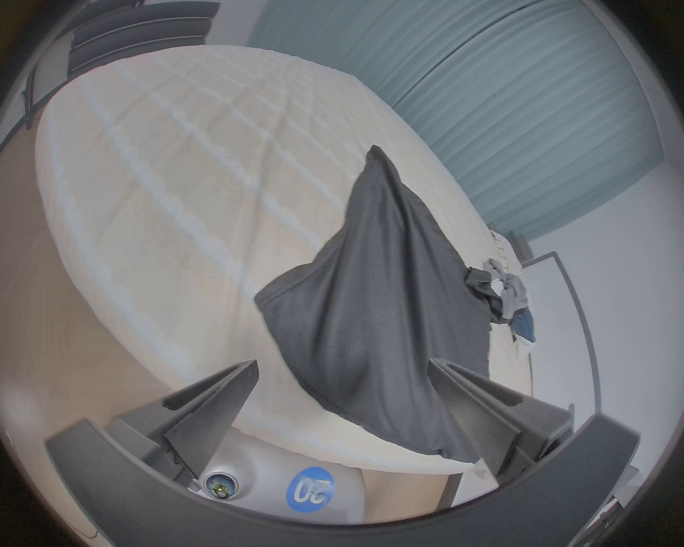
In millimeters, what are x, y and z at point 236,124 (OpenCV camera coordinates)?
(-132, -188, 174)

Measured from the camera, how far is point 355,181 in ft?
0.870

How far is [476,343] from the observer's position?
0.316 meters

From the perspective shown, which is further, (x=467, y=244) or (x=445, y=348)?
(x=467, y=244)

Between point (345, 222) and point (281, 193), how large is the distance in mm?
78

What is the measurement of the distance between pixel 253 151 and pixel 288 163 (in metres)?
0.044

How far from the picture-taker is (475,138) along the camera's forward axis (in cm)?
99.7

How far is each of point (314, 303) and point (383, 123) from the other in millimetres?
699

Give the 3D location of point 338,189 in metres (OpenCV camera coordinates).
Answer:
(-0.003, -0.111, 0.233)

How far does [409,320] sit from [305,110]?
396 mm

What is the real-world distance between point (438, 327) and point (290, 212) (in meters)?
0.249

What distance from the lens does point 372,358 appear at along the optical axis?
16.3 centimetres

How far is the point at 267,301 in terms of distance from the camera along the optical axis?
13.0cm

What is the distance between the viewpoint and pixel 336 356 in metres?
0.144

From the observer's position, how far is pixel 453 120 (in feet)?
3.222

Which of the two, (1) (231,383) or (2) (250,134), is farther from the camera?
(2) (250,134)

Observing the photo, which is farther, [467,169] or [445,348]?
[467,169]

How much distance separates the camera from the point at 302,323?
13.7 cm

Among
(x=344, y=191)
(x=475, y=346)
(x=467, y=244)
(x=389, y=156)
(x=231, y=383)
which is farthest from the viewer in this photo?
(x=467, y=244)

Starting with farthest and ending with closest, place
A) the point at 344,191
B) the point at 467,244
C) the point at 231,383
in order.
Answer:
the point at 467,244 → the point at 344,191 → the point at 231,383

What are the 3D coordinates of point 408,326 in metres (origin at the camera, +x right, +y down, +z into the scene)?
(0.080, 0.064, 0.208)

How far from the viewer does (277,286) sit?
5.47 inches

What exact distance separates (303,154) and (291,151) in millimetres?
17
